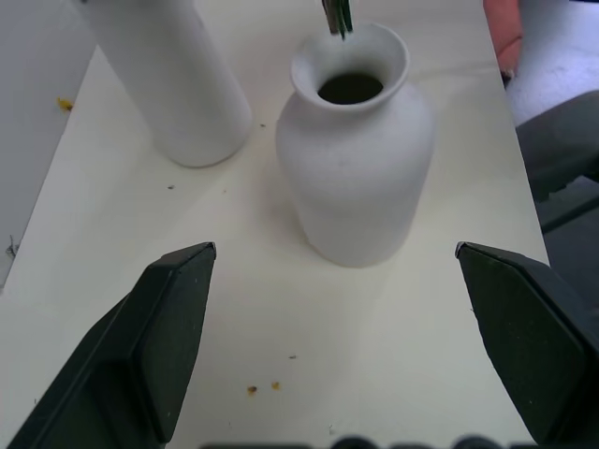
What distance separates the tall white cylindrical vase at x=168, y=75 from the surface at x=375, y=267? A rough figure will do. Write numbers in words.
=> Eighteen centimetres
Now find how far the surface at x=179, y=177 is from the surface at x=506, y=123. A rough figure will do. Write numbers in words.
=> Twenty-six centimetres
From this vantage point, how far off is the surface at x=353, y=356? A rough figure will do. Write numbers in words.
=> Twenty-three centimetres
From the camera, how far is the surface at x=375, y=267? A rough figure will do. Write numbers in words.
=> Twenty-five centimetres
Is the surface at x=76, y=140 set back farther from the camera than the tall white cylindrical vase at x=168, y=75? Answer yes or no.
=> Yes
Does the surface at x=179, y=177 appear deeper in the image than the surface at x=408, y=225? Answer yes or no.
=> Yes
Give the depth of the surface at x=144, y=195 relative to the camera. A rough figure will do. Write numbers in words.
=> Thirty centimetres
